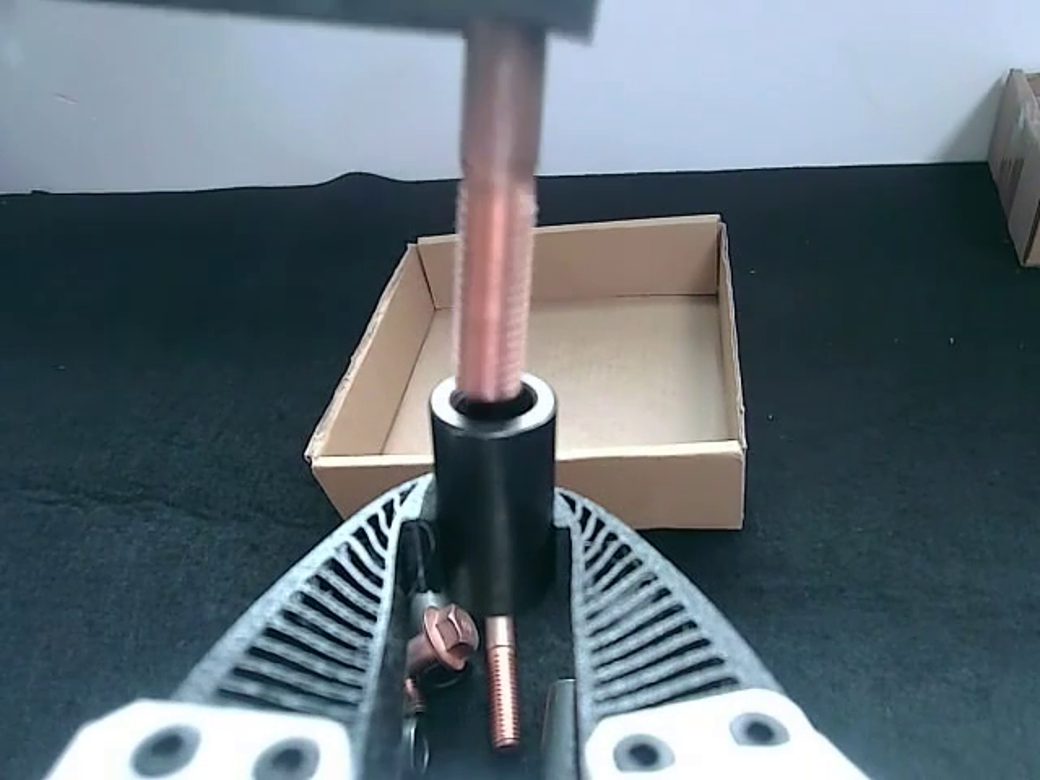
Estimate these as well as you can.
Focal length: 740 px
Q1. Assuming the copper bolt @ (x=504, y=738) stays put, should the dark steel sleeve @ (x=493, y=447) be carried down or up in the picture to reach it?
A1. down

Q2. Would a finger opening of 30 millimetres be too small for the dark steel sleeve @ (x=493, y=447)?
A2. no

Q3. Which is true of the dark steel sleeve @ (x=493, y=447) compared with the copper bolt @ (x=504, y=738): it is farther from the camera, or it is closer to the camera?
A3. closer

